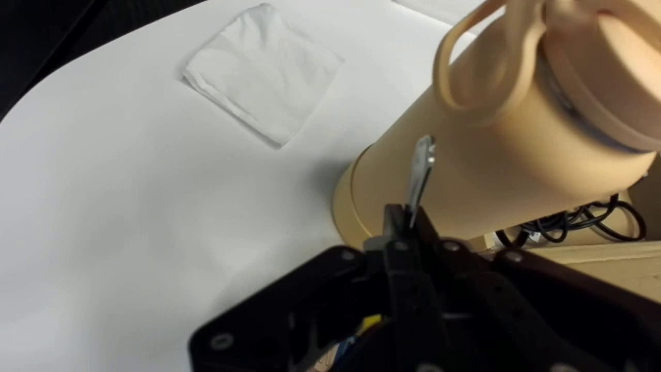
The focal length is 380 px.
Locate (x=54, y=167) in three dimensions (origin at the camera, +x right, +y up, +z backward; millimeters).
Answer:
(-194, 14, -264)

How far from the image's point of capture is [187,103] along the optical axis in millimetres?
309

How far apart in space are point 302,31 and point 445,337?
12.97 inches

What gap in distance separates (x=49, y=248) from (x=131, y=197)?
58 mm

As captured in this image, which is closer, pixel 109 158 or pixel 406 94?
pixel 109 158

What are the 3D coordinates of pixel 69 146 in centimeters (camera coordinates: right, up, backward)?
(-18.8, 2.9, -27.1)

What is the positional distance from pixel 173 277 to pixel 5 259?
0.10 m

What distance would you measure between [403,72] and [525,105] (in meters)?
0.27

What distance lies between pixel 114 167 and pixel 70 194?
33 mm

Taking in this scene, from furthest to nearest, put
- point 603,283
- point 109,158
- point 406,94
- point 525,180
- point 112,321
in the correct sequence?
point 406,94, point 109,158, point 112,321, point 525,180, point 603,283

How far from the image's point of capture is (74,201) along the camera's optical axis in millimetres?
261

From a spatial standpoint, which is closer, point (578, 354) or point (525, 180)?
point (578, 354)

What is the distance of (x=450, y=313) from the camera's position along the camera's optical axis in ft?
0.33

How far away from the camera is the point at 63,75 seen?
28.6 centimetres

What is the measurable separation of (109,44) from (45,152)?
0.10 meters

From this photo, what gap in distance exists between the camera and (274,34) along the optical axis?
1.121ft

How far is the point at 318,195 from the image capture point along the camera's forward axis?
32.0cm

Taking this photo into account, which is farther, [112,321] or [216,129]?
[216,129]

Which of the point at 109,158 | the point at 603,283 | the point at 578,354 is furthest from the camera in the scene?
the point at 109,158

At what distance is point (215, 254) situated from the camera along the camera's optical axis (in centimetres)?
27.9

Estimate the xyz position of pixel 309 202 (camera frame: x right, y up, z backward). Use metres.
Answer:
(-0.020, -0.013, -0.315)

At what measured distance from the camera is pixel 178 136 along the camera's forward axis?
29.8cm

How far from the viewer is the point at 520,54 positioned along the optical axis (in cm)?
13.5
